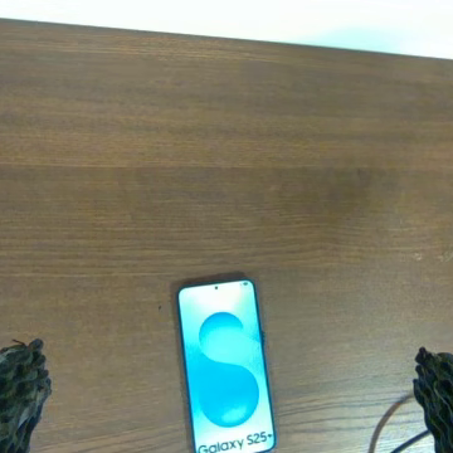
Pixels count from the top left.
Input: Camera view: the phone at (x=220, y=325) left or right of the gripper? Reply in plain English.
Output: The phone? left.
Input: how far is the phone in front of gripper along the direction its pointing
Reply in plain English.
Output: Approx. 0.232 meters.
